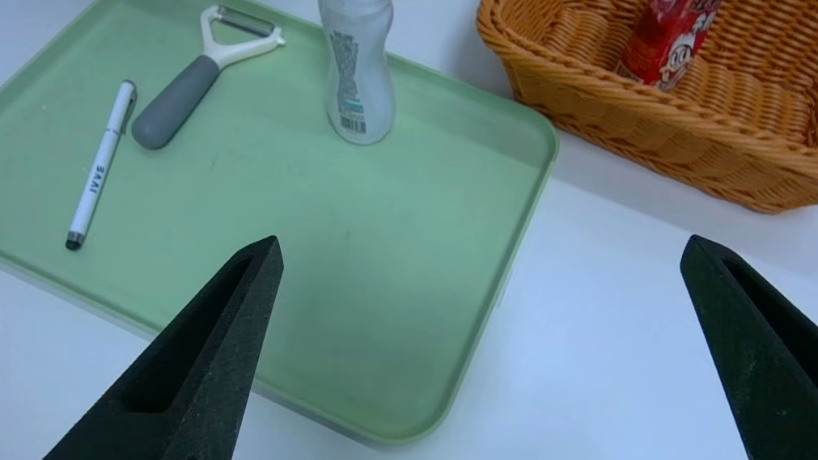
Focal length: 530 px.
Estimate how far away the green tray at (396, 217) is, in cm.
38.3
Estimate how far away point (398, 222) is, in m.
0.362
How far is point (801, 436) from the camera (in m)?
0.077
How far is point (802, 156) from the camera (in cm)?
30.2
